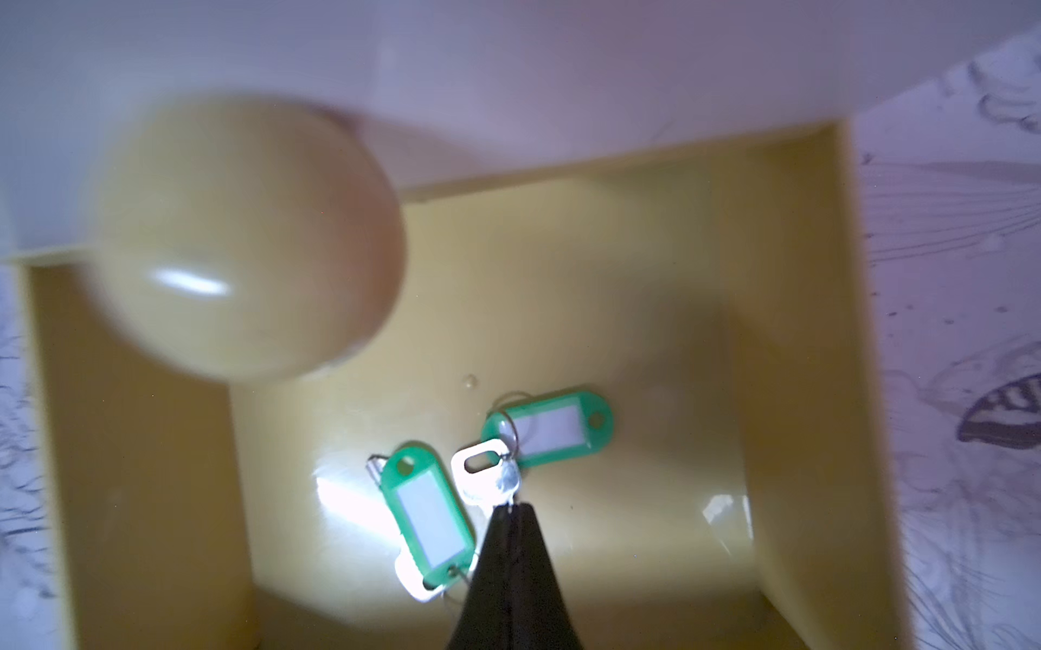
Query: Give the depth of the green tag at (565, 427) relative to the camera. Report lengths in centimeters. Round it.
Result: 13 centimeters.
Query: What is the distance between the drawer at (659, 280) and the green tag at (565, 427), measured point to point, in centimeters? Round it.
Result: The distance is about 6 centimeters.
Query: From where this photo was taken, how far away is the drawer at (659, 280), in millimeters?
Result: I'd estimate 133 millimeters.
